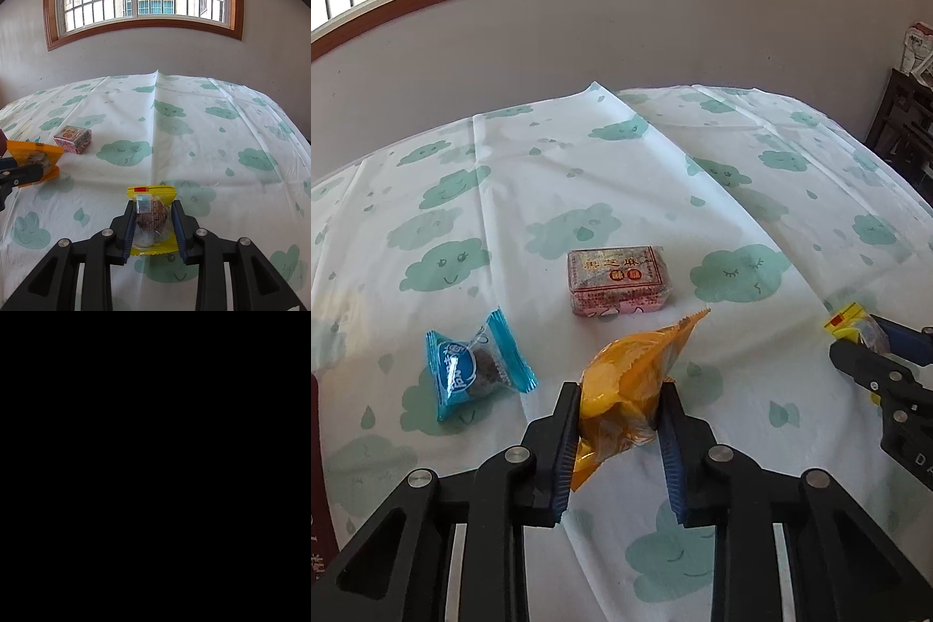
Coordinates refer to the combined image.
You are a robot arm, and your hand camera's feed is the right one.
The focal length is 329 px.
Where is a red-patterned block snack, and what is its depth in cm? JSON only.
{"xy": [619, 279], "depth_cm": 16.1}
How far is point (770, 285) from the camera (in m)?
0.193
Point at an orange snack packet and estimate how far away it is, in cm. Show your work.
Position in the image: (630, 379)
Opposite edges: (581, 374), (657, 407)
Size in the image = √((657 − 581)² + (407 − 374)²) = 83 px
Real size ≈ 2.7 cm
Depth = focal length × real size / size in the image = 329 × 2.7 / 83 = 10.7 cm
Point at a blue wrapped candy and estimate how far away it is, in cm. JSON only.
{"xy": [476, 365], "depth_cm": 13.1}
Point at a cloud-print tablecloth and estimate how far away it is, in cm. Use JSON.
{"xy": [728, 202], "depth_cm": 22.9}
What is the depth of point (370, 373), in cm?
14.9
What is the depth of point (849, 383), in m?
0.153
